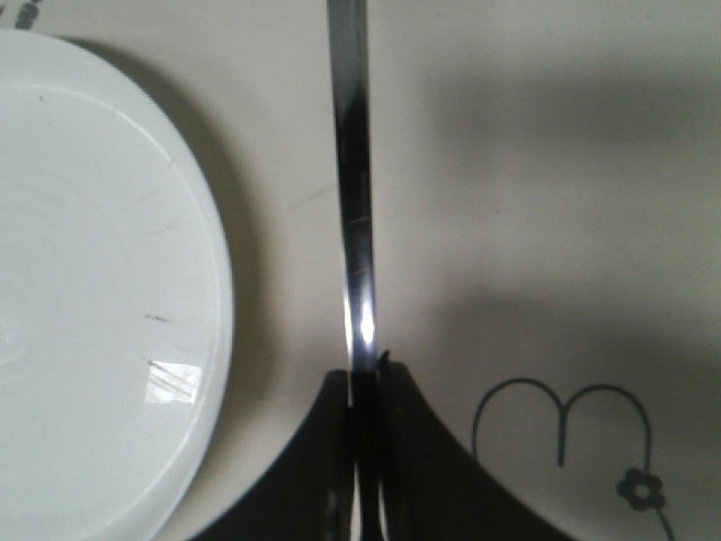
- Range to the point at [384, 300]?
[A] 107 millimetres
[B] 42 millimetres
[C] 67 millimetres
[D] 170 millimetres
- [D] 170 millimetres
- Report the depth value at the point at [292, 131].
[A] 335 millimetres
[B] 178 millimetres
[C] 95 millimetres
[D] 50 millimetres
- [B] 178 millimetres
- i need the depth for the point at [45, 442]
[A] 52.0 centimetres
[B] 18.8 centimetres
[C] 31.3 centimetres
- [B] 18.8 centimetres
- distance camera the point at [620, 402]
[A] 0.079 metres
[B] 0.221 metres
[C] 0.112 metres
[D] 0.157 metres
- [D] 0.157 metres
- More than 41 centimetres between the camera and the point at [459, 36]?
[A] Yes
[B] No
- [B] No
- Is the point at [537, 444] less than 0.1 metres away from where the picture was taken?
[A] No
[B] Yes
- [A] No
